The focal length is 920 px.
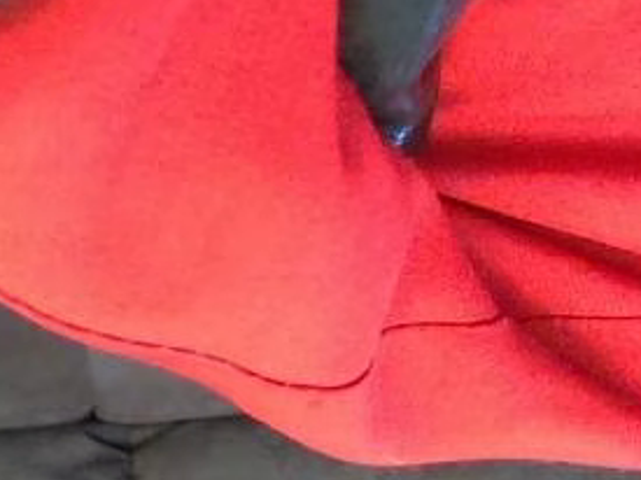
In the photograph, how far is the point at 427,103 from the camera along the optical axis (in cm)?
8.5

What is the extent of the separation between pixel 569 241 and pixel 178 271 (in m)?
0.057

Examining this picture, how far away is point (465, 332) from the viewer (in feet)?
0.318

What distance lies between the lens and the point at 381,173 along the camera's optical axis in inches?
2.74

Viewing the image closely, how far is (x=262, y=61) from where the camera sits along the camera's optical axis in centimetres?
5.8

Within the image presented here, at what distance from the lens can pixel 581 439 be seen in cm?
10.3

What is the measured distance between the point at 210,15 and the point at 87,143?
0.011 meters

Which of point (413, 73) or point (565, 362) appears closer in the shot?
point (413, 73)

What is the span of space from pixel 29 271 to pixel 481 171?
5.8cm

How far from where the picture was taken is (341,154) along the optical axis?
0.211 ft

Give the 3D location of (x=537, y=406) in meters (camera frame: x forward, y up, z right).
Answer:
(0.101, -0.018, 0.023)

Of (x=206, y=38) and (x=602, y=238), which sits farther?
(x=602, y=238)

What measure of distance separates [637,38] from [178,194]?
6.2 cm

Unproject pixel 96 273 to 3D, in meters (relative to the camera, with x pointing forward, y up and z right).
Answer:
(0.063, -0.002, -0.016)

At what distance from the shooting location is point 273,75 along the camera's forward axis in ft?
0.192

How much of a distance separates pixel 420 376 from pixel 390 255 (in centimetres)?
2.6

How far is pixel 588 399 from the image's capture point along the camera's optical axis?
10.3cm

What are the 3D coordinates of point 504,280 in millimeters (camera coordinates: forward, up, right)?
(107, -5, 21)

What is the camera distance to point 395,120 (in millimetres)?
78
